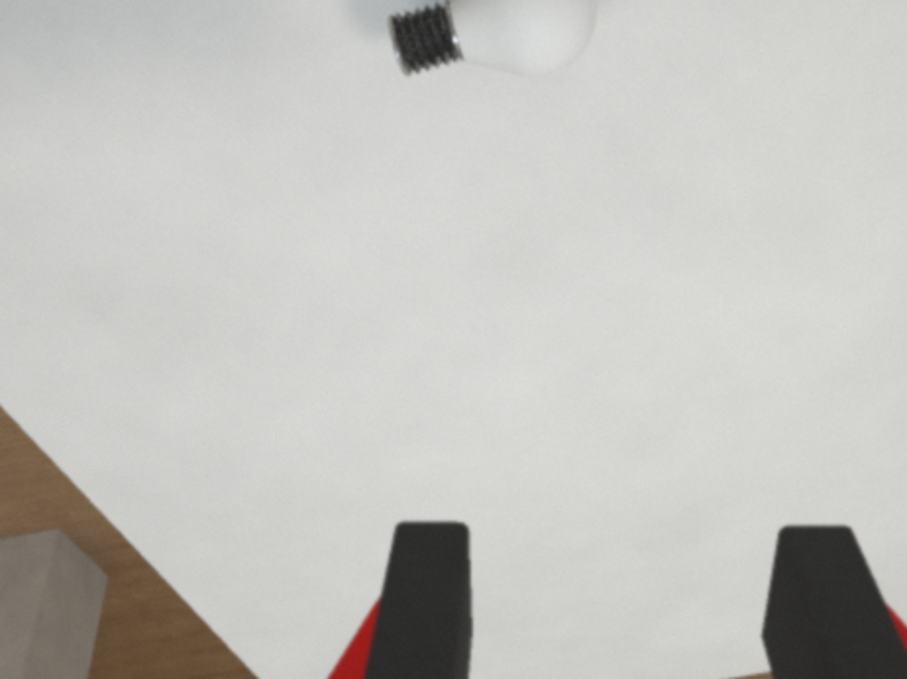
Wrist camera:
<question>lateral/vertical alignment correction for the bulb at column 505, row 16
No need to be exact.</question>
<answer>Left: 16mm, then up: 49mm</answer>
<question>remaining TCP advance to the bulb at column 505, row 16? No need to be exact.</question>
<answer>89mm</answer>
<question>Side offset from my fingertips to the spot at pixel column 328, row 579? No need to be exact.</question>
<answer>Left: 87mm</answer>
<question>Could you work out how far sideways the hand must move to line up with the spot at pixel column 57, row 436? No need to be exact.</question>
<answer>Left: 148mm</answer>
<question>How far past the fingertips, in the pointing direction, is the spot at pixel column 328, row 579? No need to be exact.</question>
<answer>181mm</answer>
